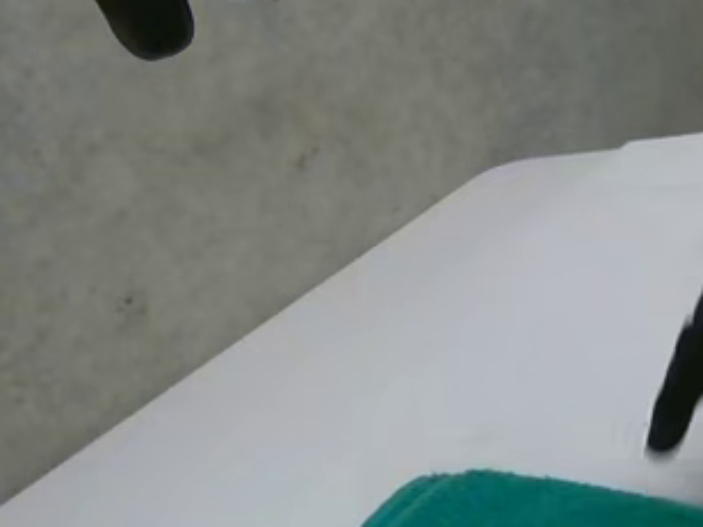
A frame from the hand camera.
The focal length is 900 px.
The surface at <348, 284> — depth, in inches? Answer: 32.1 in
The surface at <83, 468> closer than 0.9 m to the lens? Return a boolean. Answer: true
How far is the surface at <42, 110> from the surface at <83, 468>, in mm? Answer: 259 mm
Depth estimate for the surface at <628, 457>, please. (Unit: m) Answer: 0.402 m
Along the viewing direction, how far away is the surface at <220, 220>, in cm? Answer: 78.4 cm
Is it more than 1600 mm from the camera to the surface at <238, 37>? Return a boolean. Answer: false
